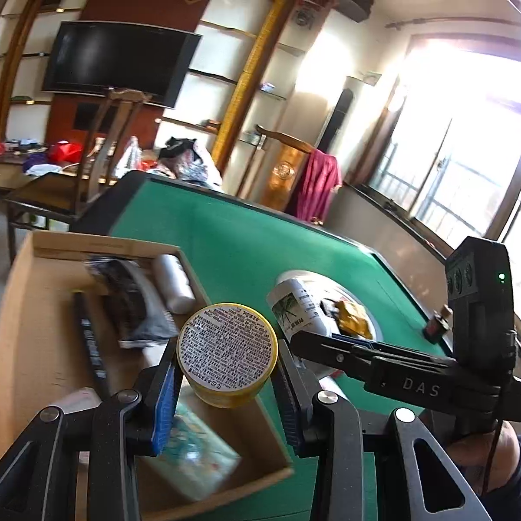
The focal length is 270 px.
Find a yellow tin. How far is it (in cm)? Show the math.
Location: (228, 354)
Opposite edges: (187, 380), (270, 324)
Span in pixels = √((270 − 187)² + (380 − 324)²) = 100 px
Physical span ≈ 3.9 cm
Depth = focal length × physical span / span in pixels = 270 × 3.9 / 100 = 10.5 cm
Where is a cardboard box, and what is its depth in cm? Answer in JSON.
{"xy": [25, 347], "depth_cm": 18.9}
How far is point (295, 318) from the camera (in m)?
0.193
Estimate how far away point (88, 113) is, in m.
1.731
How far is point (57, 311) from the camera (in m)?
0.236
